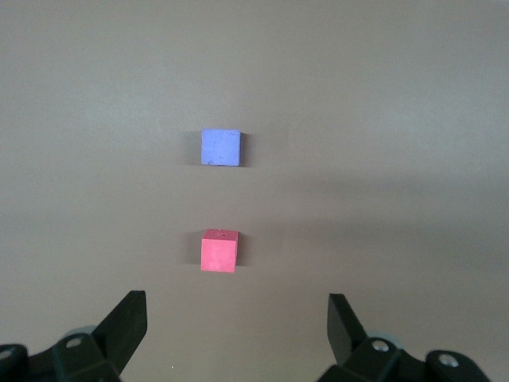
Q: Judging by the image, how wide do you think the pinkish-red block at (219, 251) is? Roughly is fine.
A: 6 cm
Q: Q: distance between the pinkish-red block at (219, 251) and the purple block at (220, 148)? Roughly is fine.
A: 18 cm
